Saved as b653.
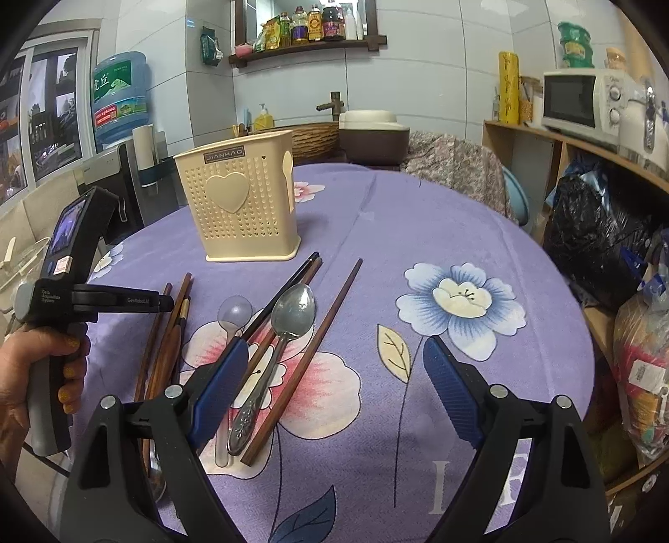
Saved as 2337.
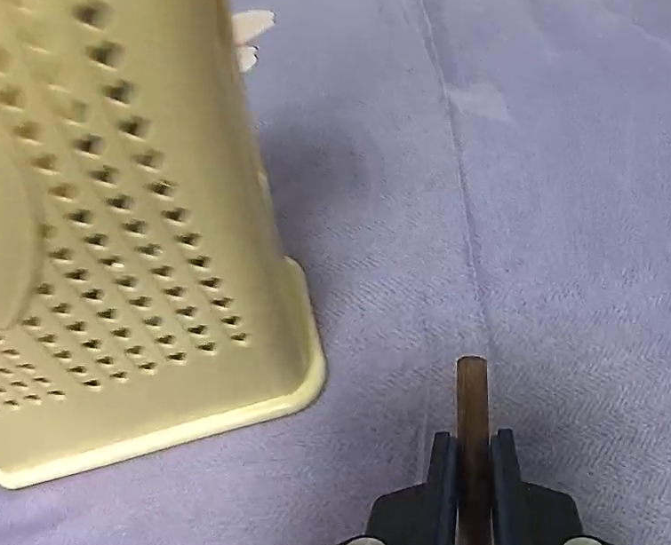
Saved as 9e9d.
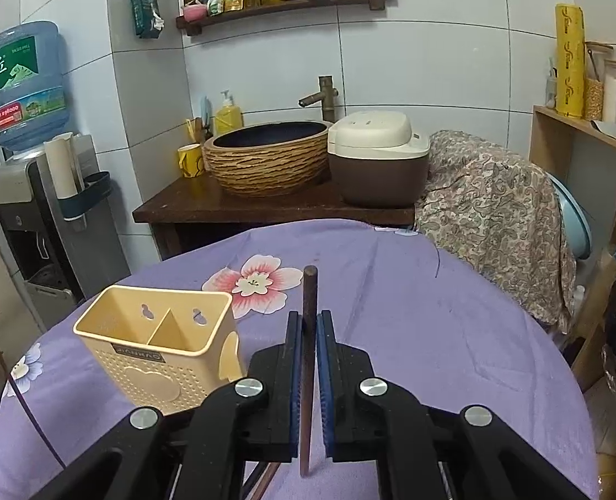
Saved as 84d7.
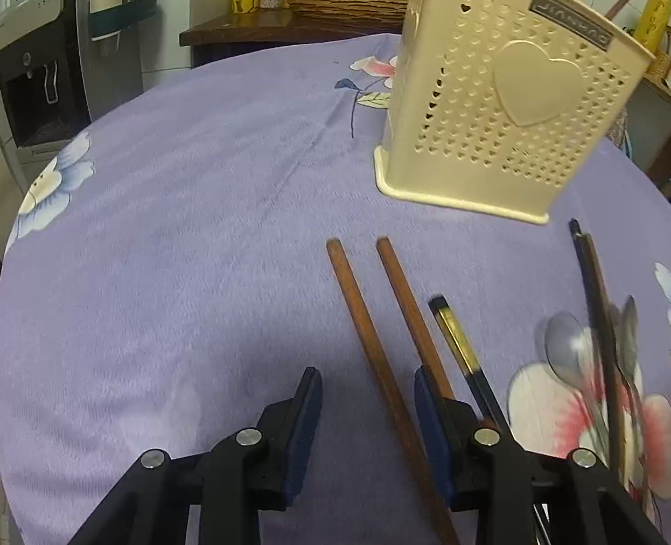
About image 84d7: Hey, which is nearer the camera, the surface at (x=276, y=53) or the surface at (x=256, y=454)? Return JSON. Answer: {"answer": "surface at (x=256, y=454)"}
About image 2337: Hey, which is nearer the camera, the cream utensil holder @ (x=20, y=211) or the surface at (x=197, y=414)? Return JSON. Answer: {"answer": "cream utensil holder @ (x=20, y=211)"}
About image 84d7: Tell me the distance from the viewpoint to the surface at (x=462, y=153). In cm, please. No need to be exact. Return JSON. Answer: {"answer_cm": 18}
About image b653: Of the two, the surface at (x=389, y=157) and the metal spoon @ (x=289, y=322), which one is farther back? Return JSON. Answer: {"answer": "surface at (x=389, y=157)"}
